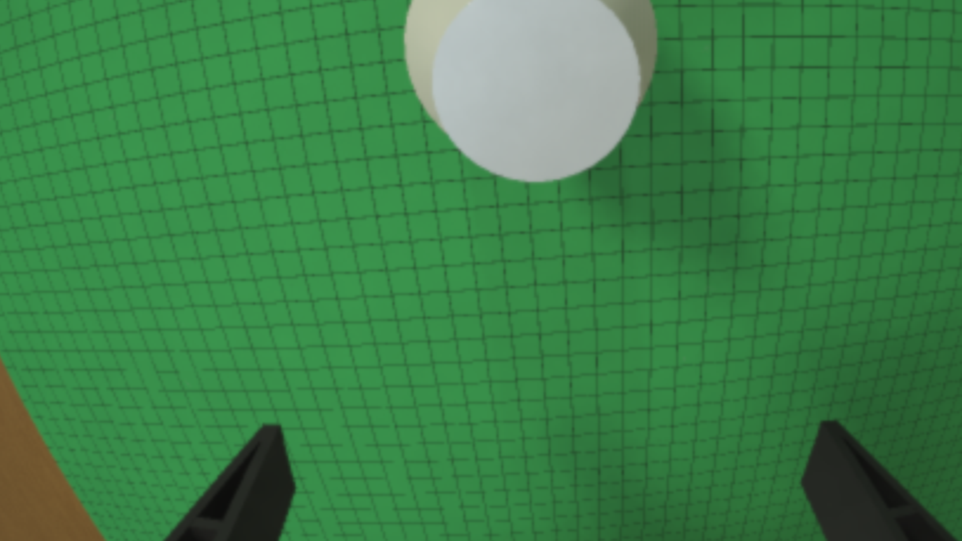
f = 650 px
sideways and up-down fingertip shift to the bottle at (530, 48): 1 centimetre to the left, 8 centimetres up.
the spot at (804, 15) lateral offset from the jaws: 10 centimetres to the right.
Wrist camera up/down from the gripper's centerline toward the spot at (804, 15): Up.
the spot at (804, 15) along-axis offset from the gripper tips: 13 centimetres.
